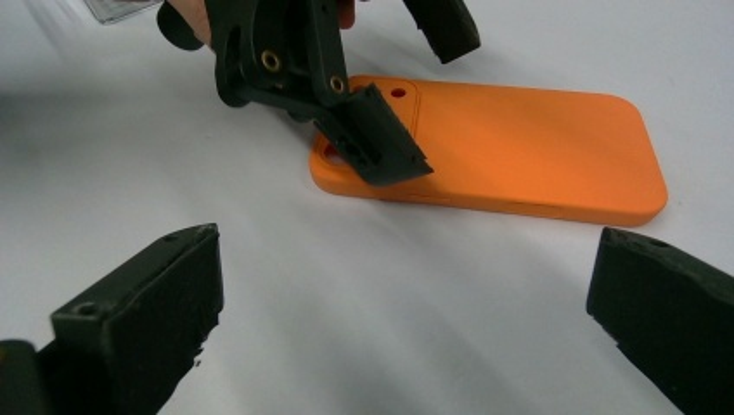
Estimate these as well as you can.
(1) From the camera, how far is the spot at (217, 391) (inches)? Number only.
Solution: 5.1
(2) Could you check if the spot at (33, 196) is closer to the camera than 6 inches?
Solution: No.
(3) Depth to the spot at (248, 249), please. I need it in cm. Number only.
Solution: 16.1
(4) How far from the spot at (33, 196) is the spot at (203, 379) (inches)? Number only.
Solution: 5.5
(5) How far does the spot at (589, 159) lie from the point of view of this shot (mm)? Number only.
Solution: 163
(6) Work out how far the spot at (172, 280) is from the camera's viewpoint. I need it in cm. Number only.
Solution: 7.0
